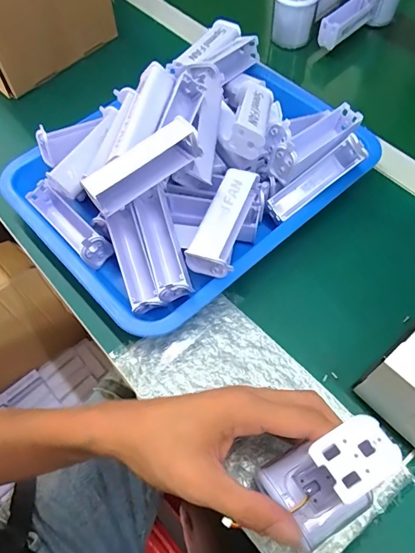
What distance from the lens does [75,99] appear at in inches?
23.27

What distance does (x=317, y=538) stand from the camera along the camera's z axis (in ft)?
0.796

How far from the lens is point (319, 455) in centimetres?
16.4

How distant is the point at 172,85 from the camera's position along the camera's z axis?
38.6cm

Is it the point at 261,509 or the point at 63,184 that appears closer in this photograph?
the point at 261,509

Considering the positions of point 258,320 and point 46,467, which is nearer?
point 46,467

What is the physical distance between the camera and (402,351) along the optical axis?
0.869 feet

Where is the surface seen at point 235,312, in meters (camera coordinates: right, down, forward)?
(0.026, 0.034, 0.366)

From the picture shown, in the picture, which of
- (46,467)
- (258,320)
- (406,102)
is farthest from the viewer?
(406,102)

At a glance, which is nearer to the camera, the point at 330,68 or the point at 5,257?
the point at 330,68

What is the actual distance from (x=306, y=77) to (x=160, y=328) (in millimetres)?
501

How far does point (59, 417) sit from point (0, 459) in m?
0.071

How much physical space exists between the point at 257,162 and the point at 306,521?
31.1 cm

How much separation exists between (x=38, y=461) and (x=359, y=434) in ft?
0.824

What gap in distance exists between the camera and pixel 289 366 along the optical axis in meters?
0.338

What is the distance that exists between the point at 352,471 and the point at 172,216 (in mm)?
281

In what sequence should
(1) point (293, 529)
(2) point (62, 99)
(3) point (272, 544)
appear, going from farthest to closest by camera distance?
(2) point (62, 99) > (3) point (272, 544) > (1) point (293, 529)

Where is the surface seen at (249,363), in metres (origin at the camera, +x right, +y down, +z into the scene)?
(0.035, 0.075, 0.340)

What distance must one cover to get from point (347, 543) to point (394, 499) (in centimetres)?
4.8

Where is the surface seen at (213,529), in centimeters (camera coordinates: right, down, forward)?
(1.2, 54.3, 82.0)

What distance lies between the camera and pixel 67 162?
392 millimetres

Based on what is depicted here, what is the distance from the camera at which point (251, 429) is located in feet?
0.802

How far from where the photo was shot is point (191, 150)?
1.145 ft
